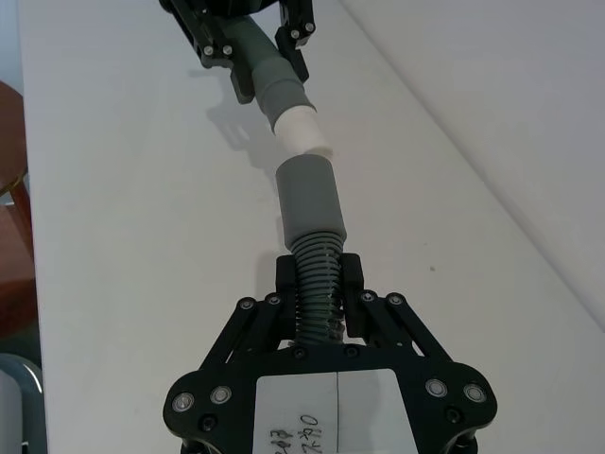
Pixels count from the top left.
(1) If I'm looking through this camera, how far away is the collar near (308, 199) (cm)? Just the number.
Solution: 16.6
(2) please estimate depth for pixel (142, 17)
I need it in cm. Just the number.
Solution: 45.1
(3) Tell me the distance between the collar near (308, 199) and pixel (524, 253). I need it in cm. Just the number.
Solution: 30.1
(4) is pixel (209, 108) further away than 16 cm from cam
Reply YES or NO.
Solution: YES.
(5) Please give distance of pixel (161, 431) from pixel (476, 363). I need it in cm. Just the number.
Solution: 23.7
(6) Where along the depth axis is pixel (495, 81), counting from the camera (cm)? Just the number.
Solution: 41.5
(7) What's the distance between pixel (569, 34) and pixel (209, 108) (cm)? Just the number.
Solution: 35.2
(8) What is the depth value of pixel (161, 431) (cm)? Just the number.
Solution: 22.6
